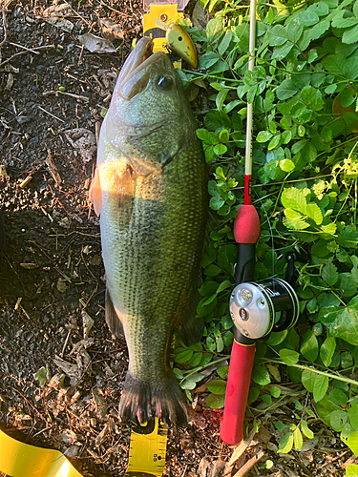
How long would a straight line from the wood chip seen at 52,169 to the fish seen at 150,226 be? Approx. 165 millimeters.
Is the wood chip seen at 52,169 or is the fish seen at 150,226 the farther one from the camera? The wood chip.
How far off is the red foam grip seen at 237,393 from the fishing lure seen at 179,42? Approx. 391 millimeters.
Work out how far the surface at 335,288 is from the surface at 148,320. Approx. 200 millimeters.
What is the depth value of the red foam grip seen at 237,393? Approx. 412 millimeters.
From the camera, how far is the fishing lure seen at 179,42? Approx. 430 millimeters.
